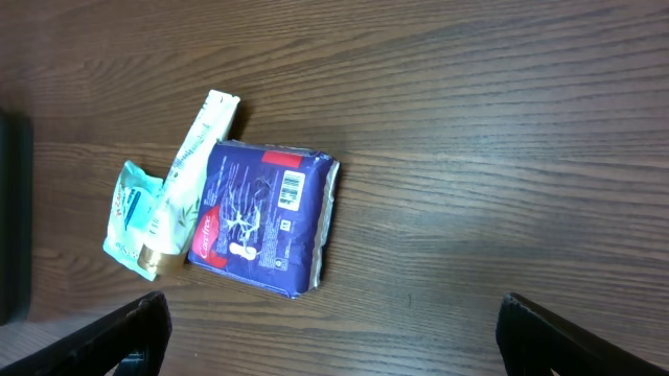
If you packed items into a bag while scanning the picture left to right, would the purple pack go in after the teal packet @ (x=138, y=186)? yes
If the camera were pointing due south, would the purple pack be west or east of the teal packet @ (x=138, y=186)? west
